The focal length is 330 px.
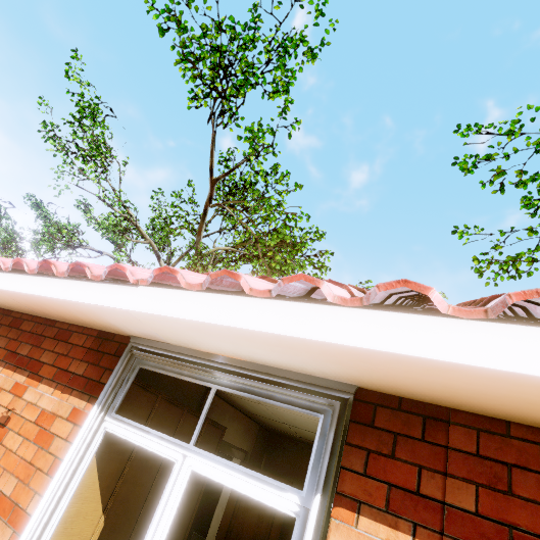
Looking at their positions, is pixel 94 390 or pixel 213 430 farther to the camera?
pixel 213 430

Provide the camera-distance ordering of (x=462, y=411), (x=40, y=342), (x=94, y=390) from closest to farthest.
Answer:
1. (x=462, y=411)
2. (x=94, y=390)
3. (x=40, y=342)

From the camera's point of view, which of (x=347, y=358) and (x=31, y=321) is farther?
(x=31, y=321)

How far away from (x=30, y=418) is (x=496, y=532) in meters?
3.43

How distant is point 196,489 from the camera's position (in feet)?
12.6

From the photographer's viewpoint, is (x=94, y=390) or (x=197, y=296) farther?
(x=94, y=390)

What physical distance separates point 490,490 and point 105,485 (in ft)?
9.39

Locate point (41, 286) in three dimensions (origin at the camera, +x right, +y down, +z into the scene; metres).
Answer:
(-2.08, 0.16, 2.83)

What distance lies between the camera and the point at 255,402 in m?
4.25

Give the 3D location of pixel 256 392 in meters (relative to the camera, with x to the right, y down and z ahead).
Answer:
(-0.10, 0.86, 2.24)

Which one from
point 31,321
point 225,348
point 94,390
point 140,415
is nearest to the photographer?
point 225,348

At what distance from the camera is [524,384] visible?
131 cm

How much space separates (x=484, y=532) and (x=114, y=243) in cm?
3015

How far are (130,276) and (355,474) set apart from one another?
194cm

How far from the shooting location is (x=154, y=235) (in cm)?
2790

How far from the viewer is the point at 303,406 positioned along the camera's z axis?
6.82 ft

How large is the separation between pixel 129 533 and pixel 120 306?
7.81 feet

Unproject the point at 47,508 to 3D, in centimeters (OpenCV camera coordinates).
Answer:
(-160, 171, 216)

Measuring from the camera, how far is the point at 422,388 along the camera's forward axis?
5.53ft

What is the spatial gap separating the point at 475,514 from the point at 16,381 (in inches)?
152

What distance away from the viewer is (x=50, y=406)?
275 centimetres

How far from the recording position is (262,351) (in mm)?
2025

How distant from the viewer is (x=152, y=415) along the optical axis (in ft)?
10.3
